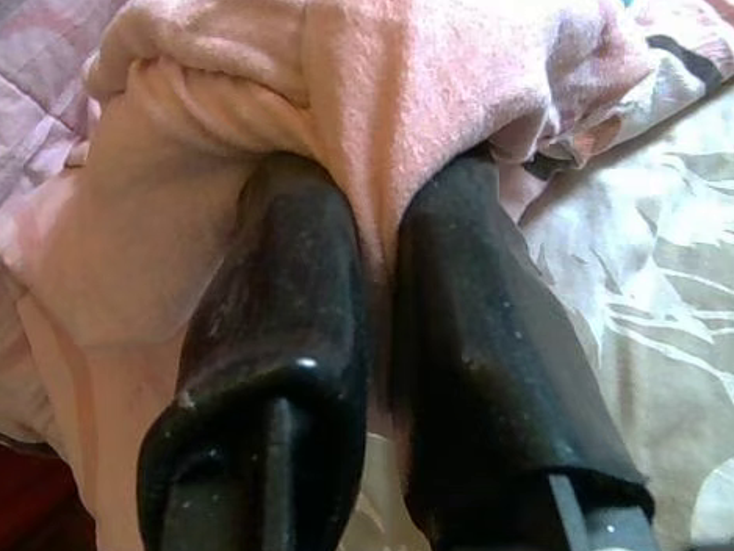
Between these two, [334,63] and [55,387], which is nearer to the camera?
[334,63]

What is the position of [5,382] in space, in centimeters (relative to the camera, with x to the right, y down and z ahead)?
(-17.9, 5.3, 30.5)

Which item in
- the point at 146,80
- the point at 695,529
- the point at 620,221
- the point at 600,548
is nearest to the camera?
the point at 600,548

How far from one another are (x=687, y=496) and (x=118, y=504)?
0.797 feet

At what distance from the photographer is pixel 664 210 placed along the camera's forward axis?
30.1cm

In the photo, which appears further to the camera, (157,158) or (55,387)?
(55,387)

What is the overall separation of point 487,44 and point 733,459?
0.25 metres

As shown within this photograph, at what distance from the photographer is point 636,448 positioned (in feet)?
0.89

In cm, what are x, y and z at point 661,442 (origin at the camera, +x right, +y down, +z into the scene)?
(12.3, 7.0, 27.1)

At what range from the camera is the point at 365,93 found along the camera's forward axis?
2.80 inches

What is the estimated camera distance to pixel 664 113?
0.991 ft

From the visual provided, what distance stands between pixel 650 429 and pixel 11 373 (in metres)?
0.30

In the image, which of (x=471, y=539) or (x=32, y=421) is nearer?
(x=471, y=539)

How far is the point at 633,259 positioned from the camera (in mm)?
295

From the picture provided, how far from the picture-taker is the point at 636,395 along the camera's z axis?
0.908 ft

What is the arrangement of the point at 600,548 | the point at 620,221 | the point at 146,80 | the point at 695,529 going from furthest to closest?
1. the point at 620,221
2. the point at 695,529
3. the point at 146,80
4. the point at 600,548

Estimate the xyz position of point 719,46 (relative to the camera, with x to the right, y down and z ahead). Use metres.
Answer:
(0.167, -0.109, 0.296)

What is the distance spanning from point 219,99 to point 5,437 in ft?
1.16

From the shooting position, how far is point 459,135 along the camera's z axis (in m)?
0.07

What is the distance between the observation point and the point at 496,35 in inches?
2.97

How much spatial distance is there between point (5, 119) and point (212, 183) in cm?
25.7

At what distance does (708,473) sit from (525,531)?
231 mm

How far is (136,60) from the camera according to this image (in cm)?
9.6
